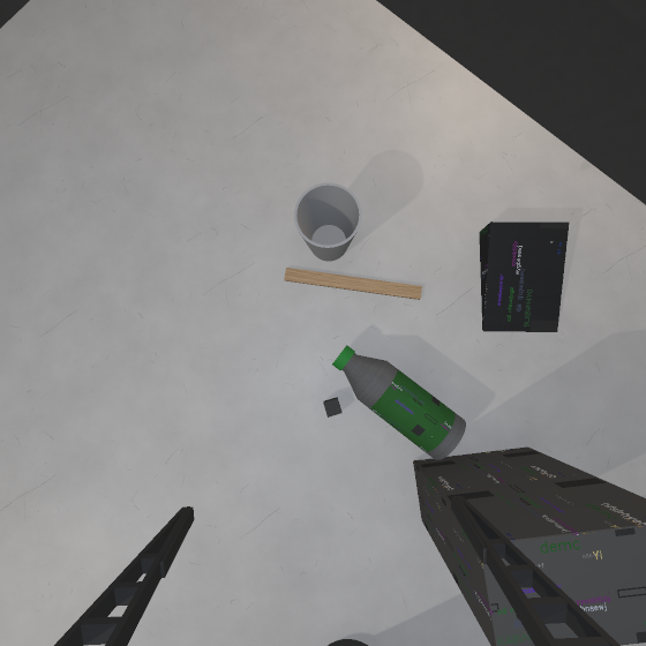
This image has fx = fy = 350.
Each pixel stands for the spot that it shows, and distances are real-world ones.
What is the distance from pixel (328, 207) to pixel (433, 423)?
28.1 centimeters
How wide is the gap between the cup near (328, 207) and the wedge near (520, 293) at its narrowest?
16.9 centimeters
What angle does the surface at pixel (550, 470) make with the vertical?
0 degrees
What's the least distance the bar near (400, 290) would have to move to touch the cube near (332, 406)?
14.0 centimeters
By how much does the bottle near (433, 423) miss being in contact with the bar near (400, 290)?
7.7 centimeters
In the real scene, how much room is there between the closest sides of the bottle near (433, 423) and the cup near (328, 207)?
11.0 centimeters
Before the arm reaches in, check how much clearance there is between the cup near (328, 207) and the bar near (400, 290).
1.6 centimeters
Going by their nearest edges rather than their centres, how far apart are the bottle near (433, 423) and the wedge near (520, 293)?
11.1 centimeters
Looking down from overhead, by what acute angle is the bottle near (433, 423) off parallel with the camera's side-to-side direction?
38 degrees
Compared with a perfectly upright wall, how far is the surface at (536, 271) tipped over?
75 degrees
